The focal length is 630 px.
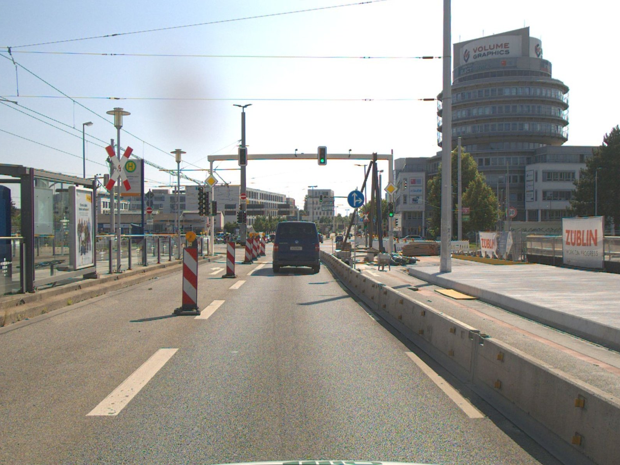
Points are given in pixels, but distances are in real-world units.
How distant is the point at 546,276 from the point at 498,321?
303 inches

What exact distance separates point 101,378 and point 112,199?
6775 centimetres

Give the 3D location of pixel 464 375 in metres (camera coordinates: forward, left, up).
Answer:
(6.54, -1.60, -1.42)

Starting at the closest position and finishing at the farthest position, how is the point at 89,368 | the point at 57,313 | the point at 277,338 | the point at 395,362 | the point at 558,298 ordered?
the point at 89,368 < the point at 395,362 < the point at 277,338 < the point at 57,313 < the point at 558,298

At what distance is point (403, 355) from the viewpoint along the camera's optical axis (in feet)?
25.8

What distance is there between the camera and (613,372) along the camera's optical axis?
713 centimetres

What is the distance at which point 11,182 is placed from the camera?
39.1 feet

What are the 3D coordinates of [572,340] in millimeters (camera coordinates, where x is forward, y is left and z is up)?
(9660, -4016, -1577)

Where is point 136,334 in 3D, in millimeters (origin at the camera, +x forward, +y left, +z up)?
(9370, 2616, -1458)

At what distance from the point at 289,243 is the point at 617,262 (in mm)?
11325

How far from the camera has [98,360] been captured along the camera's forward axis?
24.1 ft

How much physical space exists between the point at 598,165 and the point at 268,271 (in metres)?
67.9

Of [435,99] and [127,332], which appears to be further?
[435,99]

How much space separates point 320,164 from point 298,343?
94.5ft

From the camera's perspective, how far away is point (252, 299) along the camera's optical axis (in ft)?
47.1

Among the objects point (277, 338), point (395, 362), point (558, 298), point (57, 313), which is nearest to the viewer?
point (395, 362)

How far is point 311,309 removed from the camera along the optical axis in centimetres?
1249

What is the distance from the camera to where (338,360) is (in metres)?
7.64

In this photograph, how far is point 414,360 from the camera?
296 inches

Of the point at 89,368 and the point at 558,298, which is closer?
the point at 89,368

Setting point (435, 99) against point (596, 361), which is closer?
point (596, 361)

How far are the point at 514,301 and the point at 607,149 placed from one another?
247 ft

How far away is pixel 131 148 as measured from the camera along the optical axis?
18.1 m
